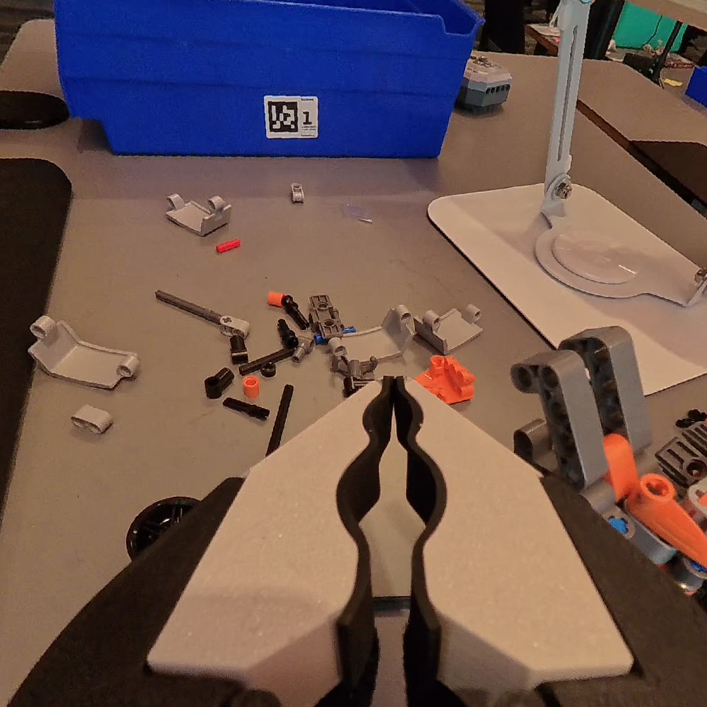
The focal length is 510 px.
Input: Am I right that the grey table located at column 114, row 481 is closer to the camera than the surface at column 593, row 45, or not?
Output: yes
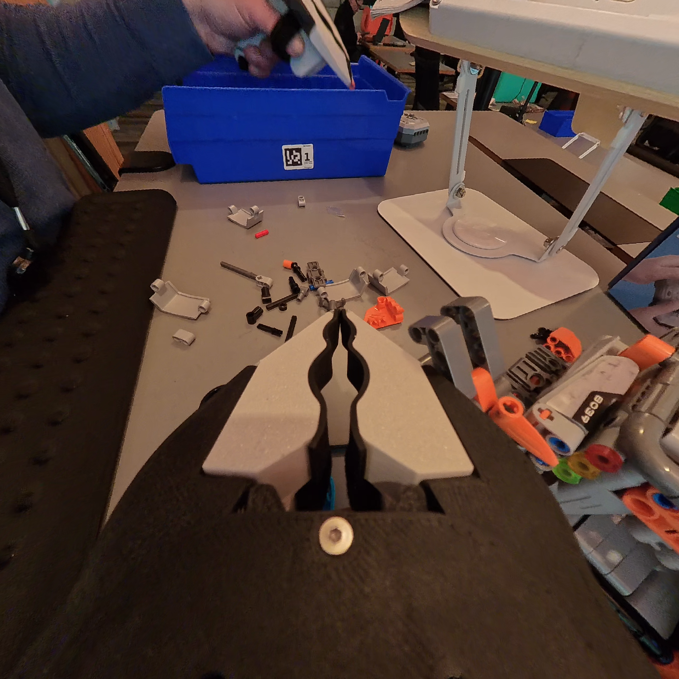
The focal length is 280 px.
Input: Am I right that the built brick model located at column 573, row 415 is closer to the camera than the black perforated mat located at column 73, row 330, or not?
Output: yes
